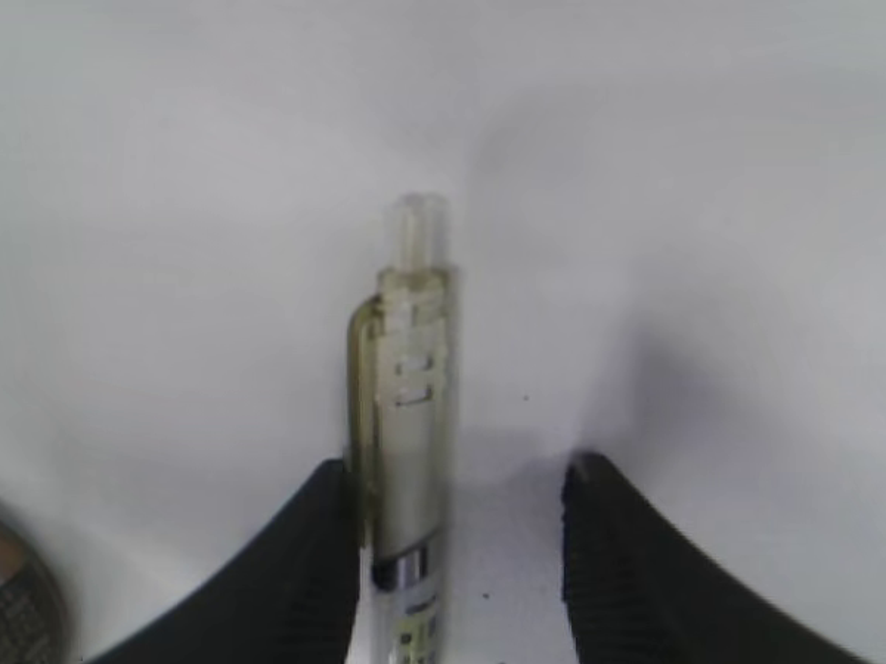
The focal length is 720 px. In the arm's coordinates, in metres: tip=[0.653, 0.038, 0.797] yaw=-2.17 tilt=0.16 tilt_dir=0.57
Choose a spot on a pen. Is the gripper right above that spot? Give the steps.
Pen: pixel (406, 487)
Going straight down, the gripper lands at: (457, 477)
Gap right in the image: about -0.006 m
Gap up in the image: about 0.003 m
Image right, in the arm's axes = (cos(yaw), sin(yaw)) = (cos(-2.17), sin(-2.17)) = (-0.564, -0.826)
Image up, in the arm's axes = (-sin(yaw), cos(yaw)) = (0.826, -0.564)
Move = gap right * image right + gap up * image up = -0.006 * (-0.564, -0.826) + 0.003 * (0.826, -0.564) = (0.006, 0.003) m
Target = tip + move = (0.653, 0.038) + (0.006, 0.003) = (0.659, 0.041) m
Distance to move = sqrt(0.006^2 + 0.003^2) = 0.007 m
Lined up (within 0.02 m)? 0.007 < 0.02, so yes
